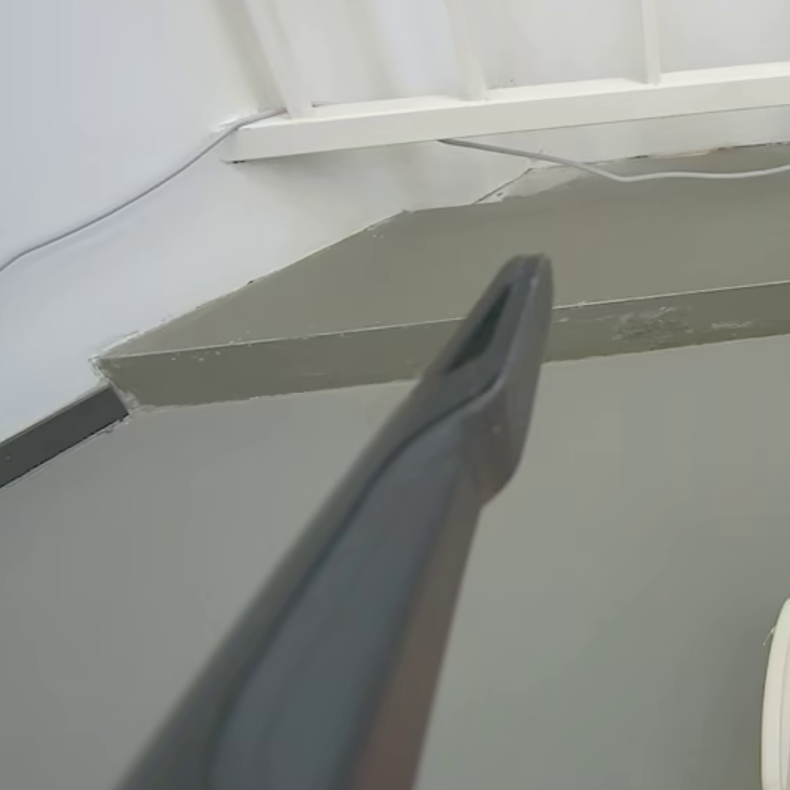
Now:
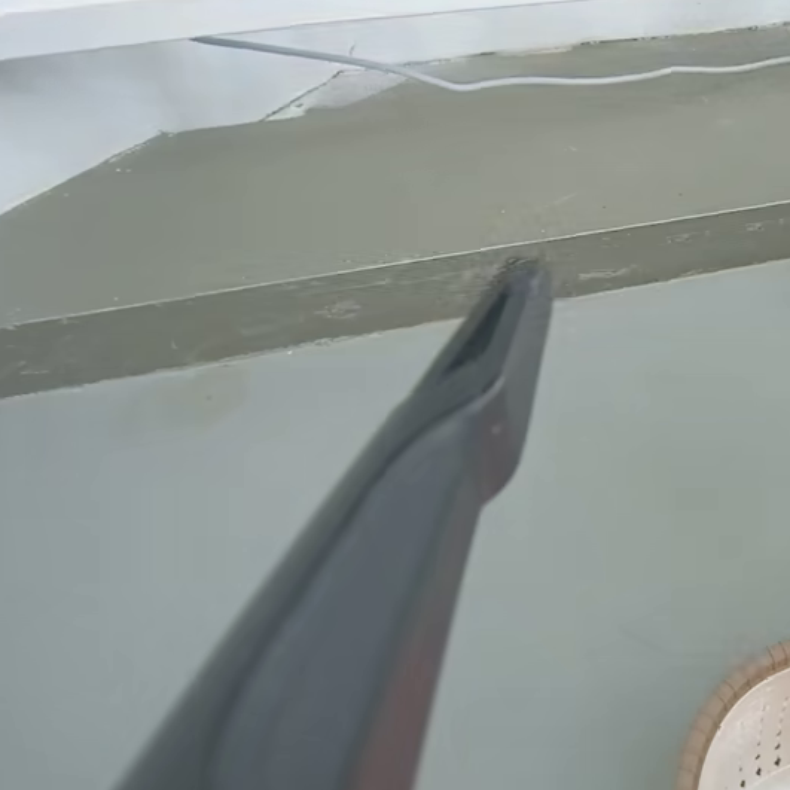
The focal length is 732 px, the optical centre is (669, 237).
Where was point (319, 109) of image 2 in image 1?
[513, 197]
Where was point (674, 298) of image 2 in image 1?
[788, 348]
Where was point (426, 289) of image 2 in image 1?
[593, 328]
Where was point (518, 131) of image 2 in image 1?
[666, 214]
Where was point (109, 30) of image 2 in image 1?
[391, 133]
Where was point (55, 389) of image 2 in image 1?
[322, 389]
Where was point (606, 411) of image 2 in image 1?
[728, 429]
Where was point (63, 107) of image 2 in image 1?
[343, 188]
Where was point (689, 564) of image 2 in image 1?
out of view
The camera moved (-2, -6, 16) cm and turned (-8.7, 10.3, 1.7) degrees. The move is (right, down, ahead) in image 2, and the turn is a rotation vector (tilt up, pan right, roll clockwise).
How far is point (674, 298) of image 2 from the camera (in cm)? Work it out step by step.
Match in image 1: (788, 348)
Lens distortion: small
Corrected for the turn = (788, 348) rotated by (8.7, -10.3, -1.7) degrees = (656, 233)
Shift in y = 233 − 298 = -65 px
Pixels from centre = 233 − 237 = -4 px
Depth = (focal length × move down − pixels from centre × move ahead) / shift = (732 × (-6) − (-4) × 16) / (-65) = (-4392 − (-64)) / (-65) = -4328 / (-65) = 66.6 cm
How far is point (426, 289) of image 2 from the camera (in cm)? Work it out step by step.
Match in image 1: (593, 328)
Lens distortion: small
Corrected for the turn = (593, 328) rotated by (8.7, -10.3, -1.7) degrees = (458, 222)
Shift in y = 222 − 289 = -67 px
Pixels from centre = 222 − 237 = -15 px
Depth = (focal length × move down − pixels from centre × move ahead) / shift = (732 × (-6) − (-15) × 16) / (-67) = (-4392 − (-240)) / (-67) = -4152 / (-67) = 62.0 cm
